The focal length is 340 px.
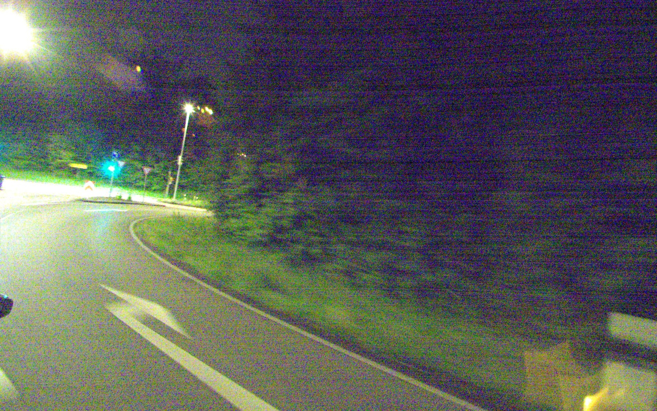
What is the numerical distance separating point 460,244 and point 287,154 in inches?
275

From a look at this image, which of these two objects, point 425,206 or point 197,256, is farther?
point 425,206

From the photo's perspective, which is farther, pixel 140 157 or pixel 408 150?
pixel 140 157

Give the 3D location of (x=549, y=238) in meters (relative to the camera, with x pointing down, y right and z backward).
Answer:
(0.45, 4.28, -6.59)

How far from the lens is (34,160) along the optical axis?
48.1 m

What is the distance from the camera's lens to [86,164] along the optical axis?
50.6 metres

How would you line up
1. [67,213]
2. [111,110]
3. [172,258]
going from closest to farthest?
[172,258], [67,213], [111,110]

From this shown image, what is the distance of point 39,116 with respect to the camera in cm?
5316

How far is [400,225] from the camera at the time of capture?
8.40 metres

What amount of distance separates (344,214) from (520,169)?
4.41 metres

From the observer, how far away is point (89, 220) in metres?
14.0

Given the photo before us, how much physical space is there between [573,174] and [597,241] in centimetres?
176

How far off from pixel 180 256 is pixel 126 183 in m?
51.3

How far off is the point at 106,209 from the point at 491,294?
2190cm

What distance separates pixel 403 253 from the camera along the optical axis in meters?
7.97

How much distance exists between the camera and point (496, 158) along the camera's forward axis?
8.38 m

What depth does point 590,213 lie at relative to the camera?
600cm

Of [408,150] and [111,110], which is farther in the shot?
[111,110]

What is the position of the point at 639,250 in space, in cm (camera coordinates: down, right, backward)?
(50, 449, -491)

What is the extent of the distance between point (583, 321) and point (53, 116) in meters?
65.4

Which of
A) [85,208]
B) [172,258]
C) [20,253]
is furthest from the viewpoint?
[85,208]

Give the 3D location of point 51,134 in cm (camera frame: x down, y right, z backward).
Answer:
(-1120, -4042, -4909)

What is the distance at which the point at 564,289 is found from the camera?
19.4ft
